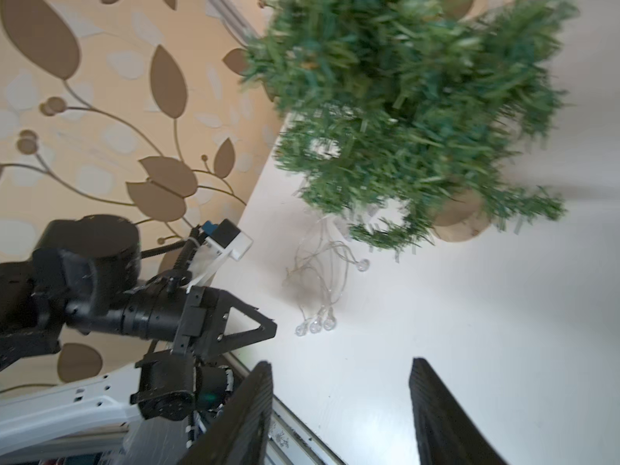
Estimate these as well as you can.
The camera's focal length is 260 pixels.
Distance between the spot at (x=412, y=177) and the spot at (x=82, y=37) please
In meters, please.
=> Straight line: 0.750 metres.
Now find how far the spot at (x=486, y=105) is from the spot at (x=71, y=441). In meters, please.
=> Looks like 0.578 metres.
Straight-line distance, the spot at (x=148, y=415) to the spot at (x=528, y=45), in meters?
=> Straight line: 0.549 metres.
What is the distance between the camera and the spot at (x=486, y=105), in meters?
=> About 0.142 metres from the camera.
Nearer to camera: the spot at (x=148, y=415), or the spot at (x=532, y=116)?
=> The spot at (x=532, y=116) is closest.
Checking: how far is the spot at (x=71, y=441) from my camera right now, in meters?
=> The depth is 0.380 metres.
